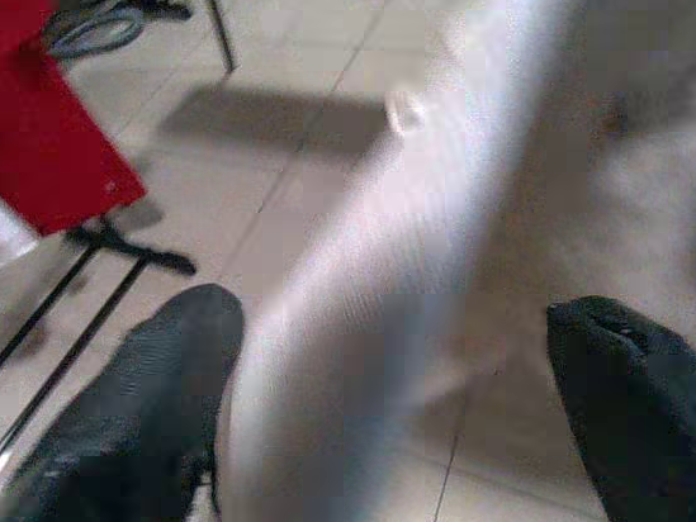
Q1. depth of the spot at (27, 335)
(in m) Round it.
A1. 1.03 m.

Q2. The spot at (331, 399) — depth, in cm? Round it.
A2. 8 cm.

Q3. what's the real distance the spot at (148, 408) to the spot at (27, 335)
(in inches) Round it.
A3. 45 in.

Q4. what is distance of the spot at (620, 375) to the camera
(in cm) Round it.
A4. 7 cm.

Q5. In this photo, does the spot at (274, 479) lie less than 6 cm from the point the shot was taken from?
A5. No.

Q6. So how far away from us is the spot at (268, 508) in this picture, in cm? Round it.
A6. 8 cm.

